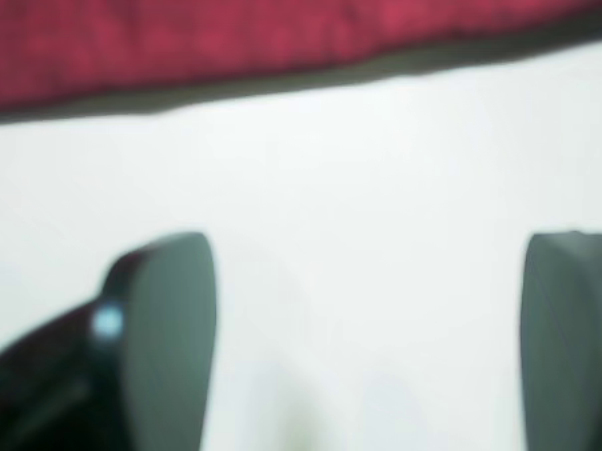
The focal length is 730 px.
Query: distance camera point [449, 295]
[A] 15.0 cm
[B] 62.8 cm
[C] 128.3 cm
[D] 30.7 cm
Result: A
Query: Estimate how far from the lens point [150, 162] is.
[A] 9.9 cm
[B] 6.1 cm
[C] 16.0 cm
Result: C
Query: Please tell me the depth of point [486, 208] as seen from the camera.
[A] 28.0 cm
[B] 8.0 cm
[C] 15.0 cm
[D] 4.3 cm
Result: C
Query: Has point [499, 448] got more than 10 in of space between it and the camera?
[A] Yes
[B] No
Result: B
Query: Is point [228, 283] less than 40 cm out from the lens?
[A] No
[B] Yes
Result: B
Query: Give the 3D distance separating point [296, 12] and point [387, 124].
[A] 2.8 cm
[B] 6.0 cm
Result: A
